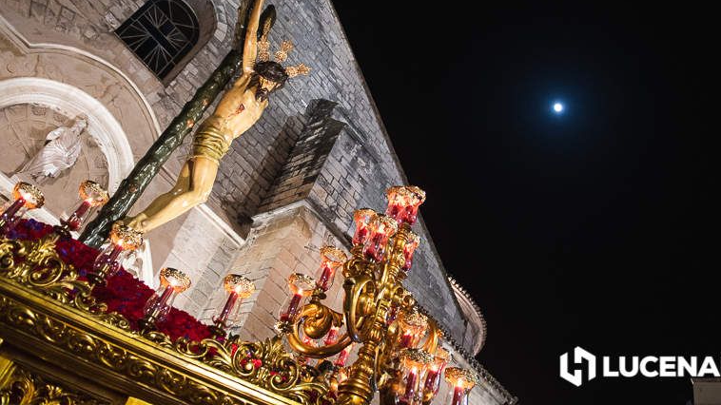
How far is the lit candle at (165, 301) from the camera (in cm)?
300.8
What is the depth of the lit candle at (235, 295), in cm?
343.4
